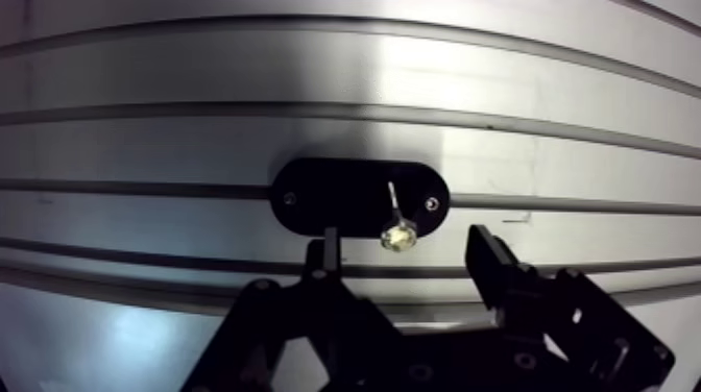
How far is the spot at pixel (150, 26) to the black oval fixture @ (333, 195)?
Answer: 151 mm.
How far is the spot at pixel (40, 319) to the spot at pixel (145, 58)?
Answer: 227 mm.
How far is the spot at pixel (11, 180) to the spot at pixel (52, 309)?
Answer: 105 mm.
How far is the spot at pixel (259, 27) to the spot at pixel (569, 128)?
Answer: 204 mm.
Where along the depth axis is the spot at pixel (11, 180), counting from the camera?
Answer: 231 mm.
